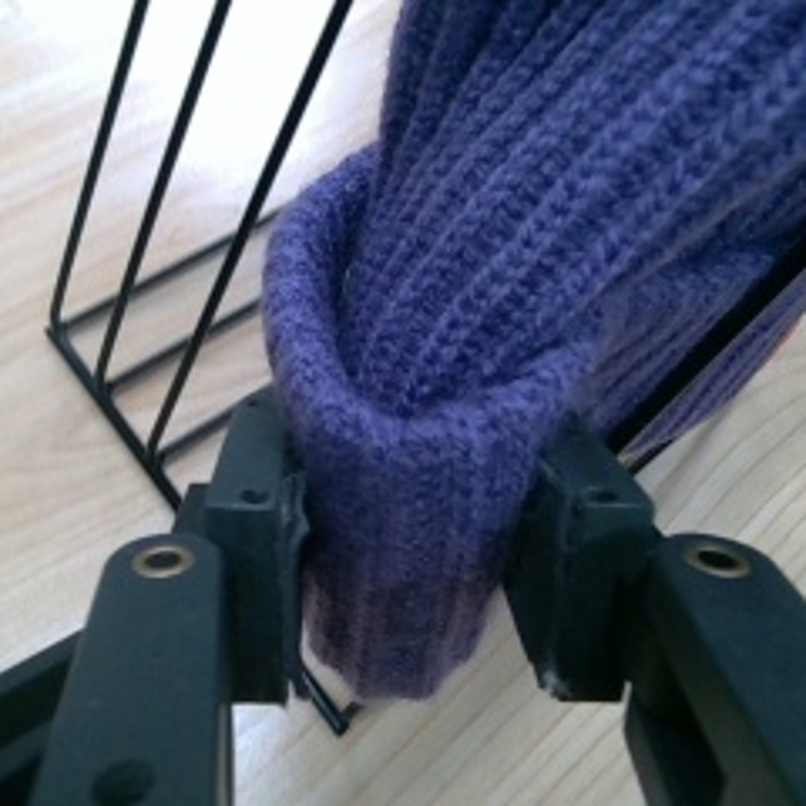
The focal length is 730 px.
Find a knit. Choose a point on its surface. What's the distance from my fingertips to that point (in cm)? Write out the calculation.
Where the fingertips would meet: at (385, 451), depth ≈ 11.4 cm
Knit: at (414, 505), depth ≈ 8.1 cm
Ahead = object depth - fingertip depth = 8.1 - 11.4 = -3.3 cm
Right of the fingertips ≈ 0.1 cm
Down from the fingertips ≈ 0.4 cm
Distance = √(ahead² + right² + down²) = √((-3.3)² + 0.1² + 0.4²) = 3.3 cm
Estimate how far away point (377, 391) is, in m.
0.085
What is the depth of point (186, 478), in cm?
22.7
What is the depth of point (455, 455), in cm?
7.9
